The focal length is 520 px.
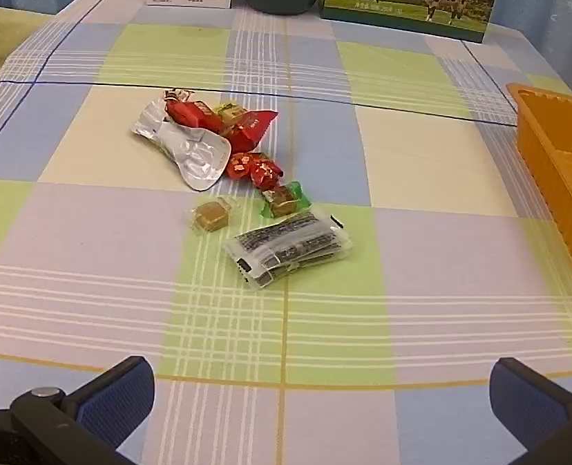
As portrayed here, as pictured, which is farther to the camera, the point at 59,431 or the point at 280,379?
the point at 280,379

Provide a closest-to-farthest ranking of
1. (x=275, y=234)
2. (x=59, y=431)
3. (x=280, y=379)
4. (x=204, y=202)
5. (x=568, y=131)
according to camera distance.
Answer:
1. (x=59, y=431)
2. (x=280, y=379)
3. (x=275, y=234)
4. (x=204, y=202)
5. (x=568, y=131)

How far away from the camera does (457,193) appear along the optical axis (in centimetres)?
47.2

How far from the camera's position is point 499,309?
37.3 cm

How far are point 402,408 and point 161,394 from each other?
5.87 inches

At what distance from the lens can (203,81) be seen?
57.0 cm

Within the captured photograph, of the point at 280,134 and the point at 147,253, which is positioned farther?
the point at 280,134

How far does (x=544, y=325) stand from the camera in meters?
0.36

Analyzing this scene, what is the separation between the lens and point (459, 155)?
1.719 feet

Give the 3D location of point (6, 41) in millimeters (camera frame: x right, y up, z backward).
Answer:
(-736, 495, -1141)

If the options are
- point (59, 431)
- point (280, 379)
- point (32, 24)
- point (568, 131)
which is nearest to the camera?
point (59, 431)

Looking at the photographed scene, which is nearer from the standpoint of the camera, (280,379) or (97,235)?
(280,379)

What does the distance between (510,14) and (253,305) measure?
0.89 meters

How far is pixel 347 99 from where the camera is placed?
57.5cm

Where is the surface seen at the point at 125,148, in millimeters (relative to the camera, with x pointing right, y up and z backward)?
(-151, 78, -465)

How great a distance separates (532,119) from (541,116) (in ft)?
0.26

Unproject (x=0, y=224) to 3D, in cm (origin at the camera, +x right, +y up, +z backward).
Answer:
(-23.5, 0.7, -37.8)

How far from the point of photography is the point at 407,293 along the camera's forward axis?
0.38 metres

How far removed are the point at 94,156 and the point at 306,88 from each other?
25.6 centimetres

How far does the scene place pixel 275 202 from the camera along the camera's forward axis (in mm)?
413

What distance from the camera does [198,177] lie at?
17.46 inches

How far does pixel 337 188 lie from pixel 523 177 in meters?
0.22

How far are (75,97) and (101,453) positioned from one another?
1.717ft
